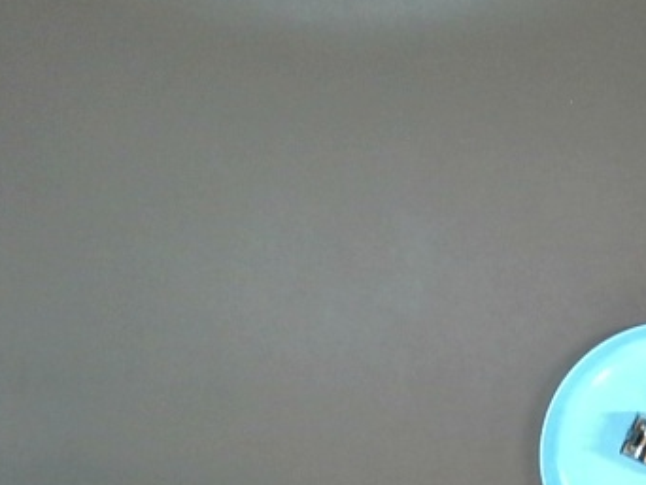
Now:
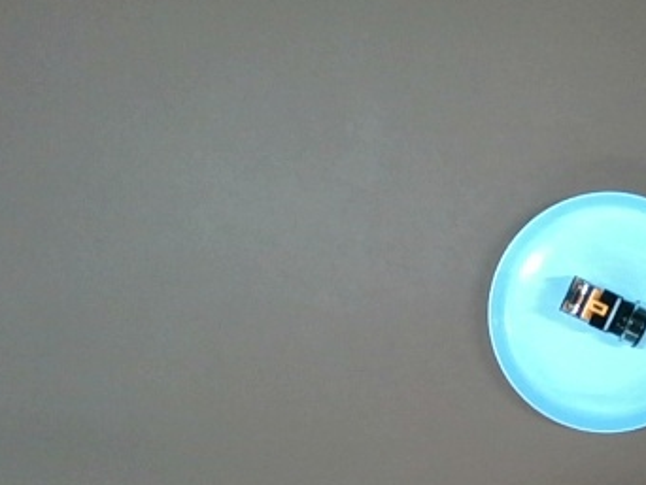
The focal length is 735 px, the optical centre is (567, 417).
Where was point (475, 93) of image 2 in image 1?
[528, 215]
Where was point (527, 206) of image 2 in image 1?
[585, 335]
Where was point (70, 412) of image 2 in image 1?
out of view
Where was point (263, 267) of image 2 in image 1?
[298, 399]
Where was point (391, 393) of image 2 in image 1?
out of view
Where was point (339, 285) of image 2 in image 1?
[377, 420]
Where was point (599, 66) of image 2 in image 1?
out of view
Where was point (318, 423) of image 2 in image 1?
out of view
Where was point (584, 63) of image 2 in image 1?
out of view
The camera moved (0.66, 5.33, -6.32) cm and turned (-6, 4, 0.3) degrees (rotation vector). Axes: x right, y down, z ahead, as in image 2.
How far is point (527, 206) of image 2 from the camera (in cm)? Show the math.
Match in image 1: (585, 335)
Lens distortion: small
Without the rotation = (585, 335) rotated by (6, -4, -0.3) degrees = (533, 256)
Parallax in y = 256 − 206 = 50 px
Pixels from centre = 256 − 417 = -161 px
Depth = (focal length × move down − pixels from centre × move ahead) ÷ parallax = (735 × 5.33 − (-161) × (-6.32)) ÷ 50 = (3917.55 − 1017.52) ÷ 50 = 2900.03 ÷ 50 = 58.0 cm
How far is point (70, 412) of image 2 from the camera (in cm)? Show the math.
Match in image 1: out of view, so can't triangulate
Estimated depth ≈ 60.7 cm
